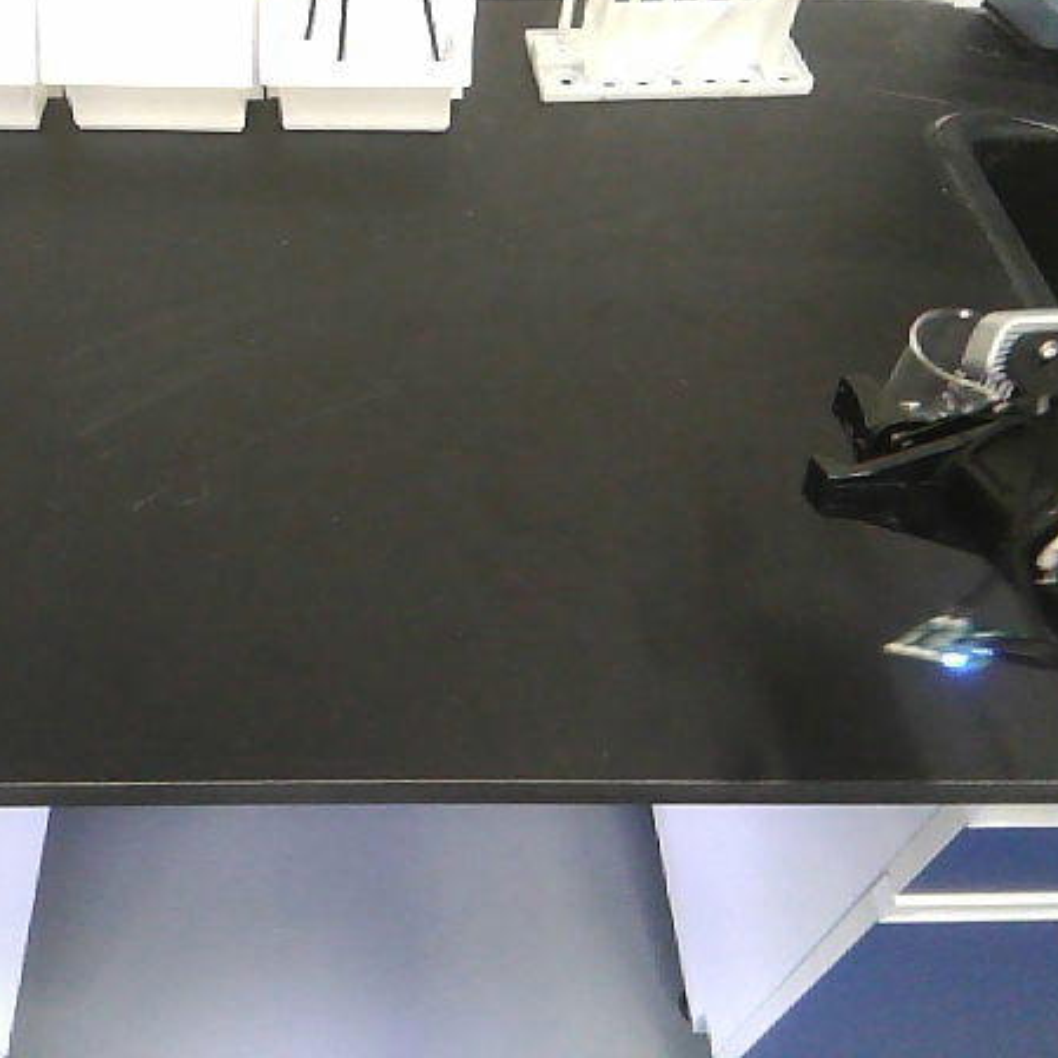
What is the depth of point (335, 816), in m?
1.356
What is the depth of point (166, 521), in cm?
65.6
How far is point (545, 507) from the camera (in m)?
0.664
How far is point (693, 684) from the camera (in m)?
0.589
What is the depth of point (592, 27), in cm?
91.9
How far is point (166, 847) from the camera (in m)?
1.331
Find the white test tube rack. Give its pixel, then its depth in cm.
(665, 12), 92.1 cm
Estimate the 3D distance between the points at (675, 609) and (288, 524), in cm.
21.6
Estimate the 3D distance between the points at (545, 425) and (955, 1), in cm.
65.7
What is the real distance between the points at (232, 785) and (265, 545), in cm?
14.3
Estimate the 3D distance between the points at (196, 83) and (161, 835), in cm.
85.9
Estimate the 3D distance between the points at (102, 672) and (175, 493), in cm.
11.8
